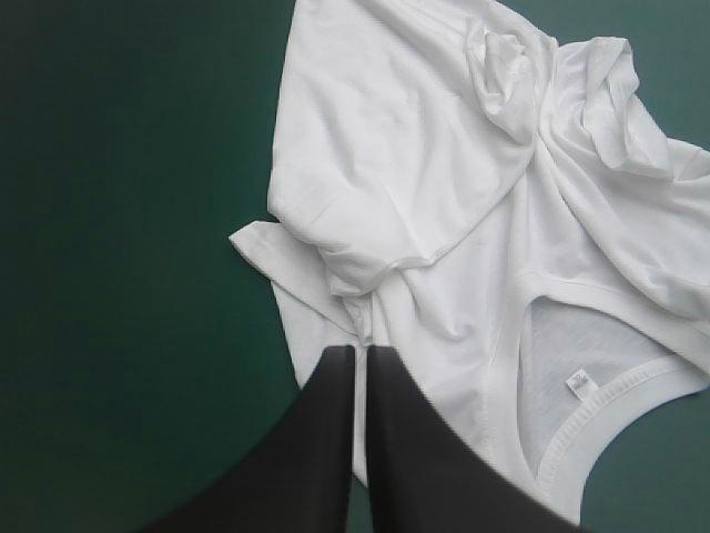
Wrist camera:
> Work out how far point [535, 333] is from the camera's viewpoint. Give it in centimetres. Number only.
38.5
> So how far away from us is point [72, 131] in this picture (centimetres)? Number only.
57.1
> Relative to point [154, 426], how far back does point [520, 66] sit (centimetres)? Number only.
12.3
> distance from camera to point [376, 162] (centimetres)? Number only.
48.7
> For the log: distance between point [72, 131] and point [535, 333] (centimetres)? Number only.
49.0
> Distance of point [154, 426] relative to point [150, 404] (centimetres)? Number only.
1.7
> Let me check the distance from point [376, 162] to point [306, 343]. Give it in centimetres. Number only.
17.7
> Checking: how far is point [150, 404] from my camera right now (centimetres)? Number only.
39.4
